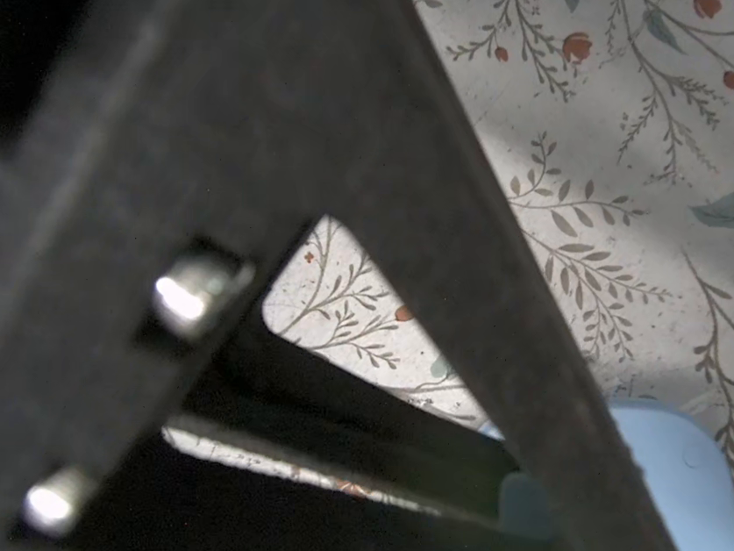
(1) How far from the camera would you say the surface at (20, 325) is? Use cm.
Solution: Estimated at 4.5 centimeters.
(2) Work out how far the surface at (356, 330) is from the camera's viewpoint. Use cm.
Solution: That's 24.2 centimeters.
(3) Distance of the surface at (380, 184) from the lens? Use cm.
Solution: Estimated at 4.7 centimeters.
